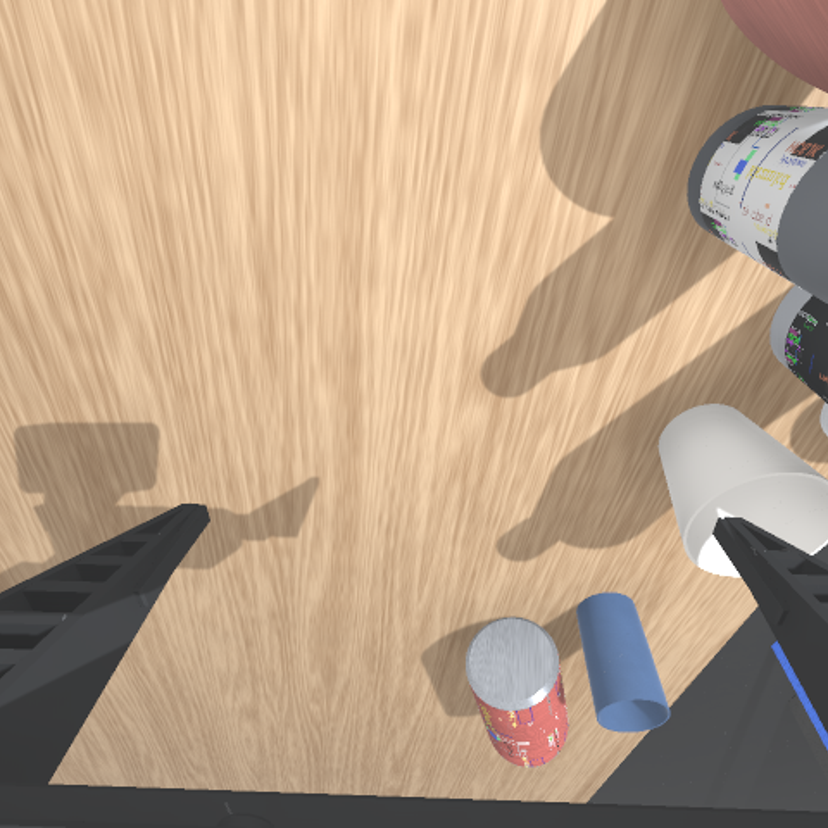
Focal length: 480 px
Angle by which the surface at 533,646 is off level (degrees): 90
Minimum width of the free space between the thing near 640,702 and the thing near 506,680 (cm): 1.9
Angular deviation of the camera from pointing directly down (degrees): 35
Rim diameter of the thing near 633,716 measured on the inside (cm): 4.7
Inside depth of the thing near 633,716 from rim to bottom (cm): 7.9
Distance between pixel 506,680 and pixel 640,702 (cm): 10.1
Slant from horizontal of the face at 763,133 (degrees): 90
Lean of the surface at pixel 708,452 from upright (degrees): 9
